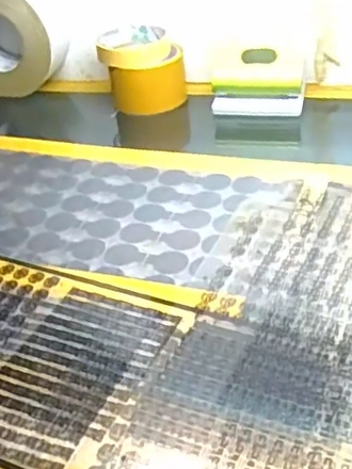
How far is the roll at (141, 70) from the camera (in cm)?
72.6
